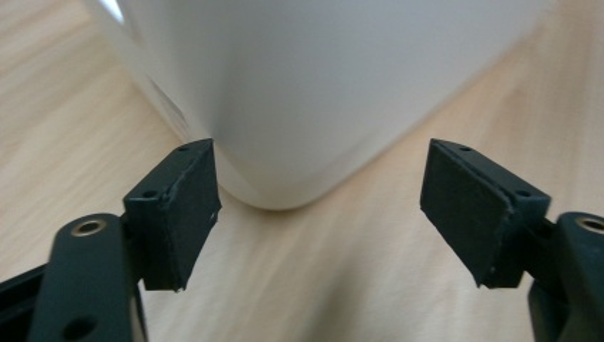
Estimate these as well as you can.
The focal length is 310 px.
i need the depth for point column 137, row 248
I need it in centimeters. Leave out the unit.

7.2

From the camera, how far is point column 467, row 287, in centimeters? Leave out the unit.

13.8

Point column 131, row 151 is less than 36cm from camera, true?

Yep

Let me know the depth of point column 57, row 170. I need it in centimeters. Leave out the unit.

15.9

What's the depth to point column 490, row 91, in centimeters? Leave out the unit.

20.0

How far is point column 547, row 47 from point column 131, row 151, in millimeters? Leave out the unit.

292

